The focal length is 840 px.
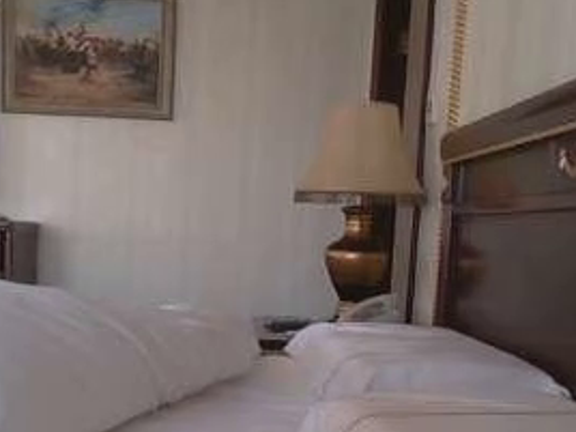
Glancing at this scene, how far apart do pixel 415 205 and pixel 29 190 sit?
201.2 cm

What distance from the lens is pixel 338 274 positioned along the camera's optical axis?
275.3 cm

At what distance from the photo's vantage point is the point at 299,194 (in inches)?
110.48

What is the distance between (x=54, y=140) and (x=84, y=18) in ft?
1.874

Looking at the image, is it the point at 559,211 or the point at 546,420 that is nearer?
the point at 546,420

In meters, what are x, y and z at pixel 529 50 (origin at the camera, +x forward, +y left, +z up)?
(1.921, -0.525, 0.355)

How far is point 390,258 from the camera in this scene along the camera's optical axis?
3048 millimetres

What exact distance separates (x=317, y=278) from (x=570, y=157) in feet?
8.431

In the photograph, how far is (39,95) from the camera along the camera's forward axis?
12.989 feet

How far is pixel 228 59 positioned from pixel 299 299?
116.6cm

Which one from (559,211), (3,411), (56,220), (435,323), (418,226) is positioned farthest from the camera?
(56,220)

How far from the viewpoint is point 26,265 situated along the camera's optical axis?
3.768 meters

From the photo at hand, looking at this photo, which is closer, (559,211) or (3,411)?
(3,411)

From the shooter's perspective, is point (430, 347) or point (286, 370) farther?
point (286, 370)

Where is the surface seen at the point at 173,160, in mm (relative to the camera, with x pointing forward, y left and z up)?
(4003, 542, 253)

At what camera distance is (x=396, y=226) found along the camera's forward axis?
3055mm

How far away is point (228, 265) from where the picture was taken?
400.8 centimetres

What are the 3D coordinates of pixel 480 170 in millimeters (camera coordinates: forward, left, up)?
(2061, -456, 103)

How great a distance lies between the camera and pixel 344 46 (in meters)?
4.059

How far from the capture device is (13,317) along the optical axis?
42.38 inches

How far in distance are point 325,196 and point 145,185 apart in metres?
1.416

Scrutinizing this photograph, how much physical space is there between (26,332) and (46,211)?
9.825 feet

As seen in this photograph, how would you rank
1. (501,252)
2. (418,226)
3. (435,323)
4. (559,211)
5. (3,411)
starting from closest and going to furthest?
(3,411) < (559,211) < (501,252) < (435,323) < (418,226)
